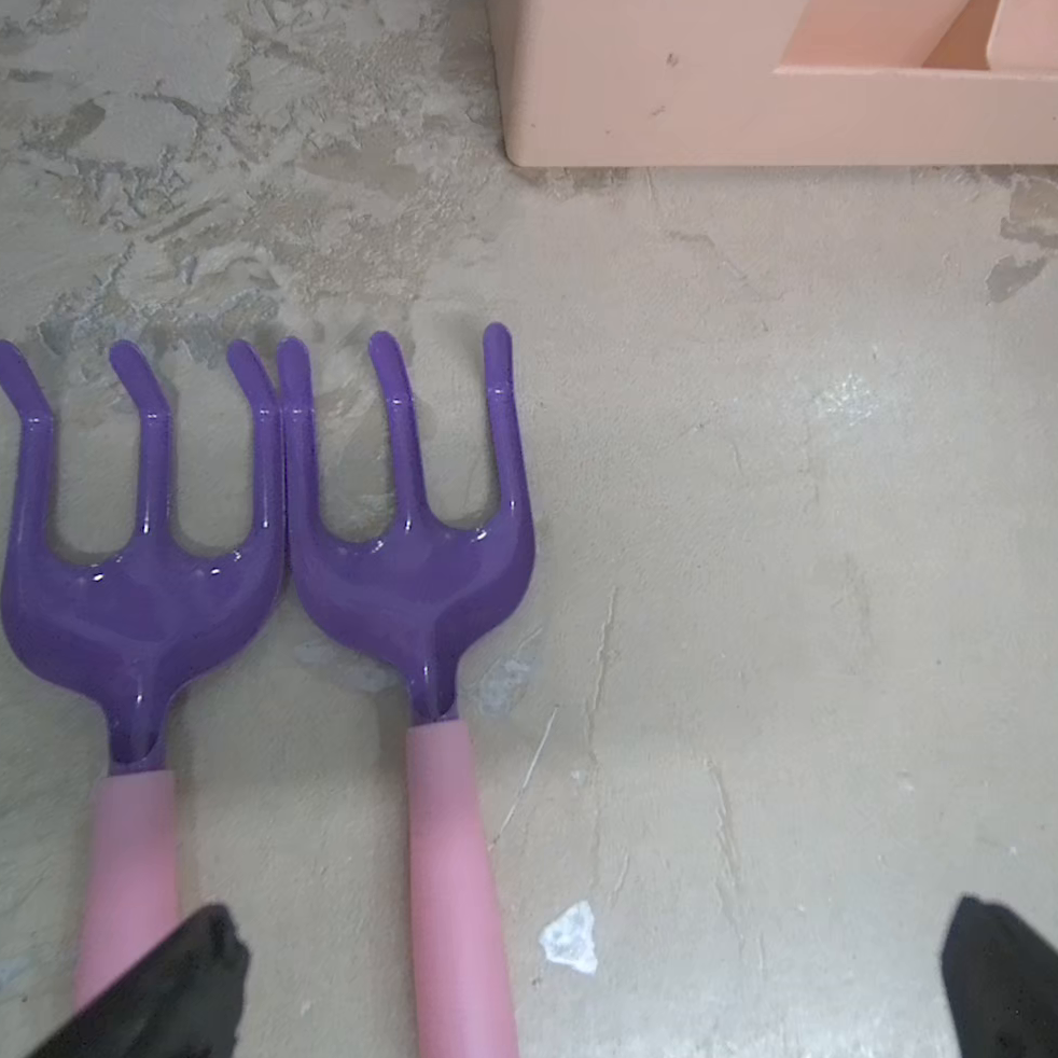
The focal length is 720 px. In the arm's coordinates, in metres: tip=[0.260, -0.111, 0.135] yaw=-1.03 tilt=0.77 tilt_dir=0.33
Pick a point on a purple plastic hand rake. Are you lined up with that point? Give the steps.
Purple plastic hand rake: pixel (125, 627)
Spot straight below the gripper: (525, 841)
Gap right in the image: about -0.111 m
Gap up in the image: about 0.054 m
Image right, in the arm's axes = (cos(yaw), sin(yaw)) = (cos(-1.03), sin(-1.03)) = (0.515, -0.857)
Image up, in the arm's axes = (-sin(yaw), cos(yaw)) = (0.857, 0.515)
Move = gap right * image right + gap up * image up = -0.111 * (0.515, -0.857) + 0.054 * (0.857, 0.515) = (-0.011, 0.123) m
Target = tip + move = (0.260, -0.111) + (-0.011, 0.123) = (0.249, 0.012) m
Distance to move = sqrt((-0.011)^2 + 0.123^2) = 0.123 m
Lined up (within 0.02 m)? 0.123 >= 0.02, so no
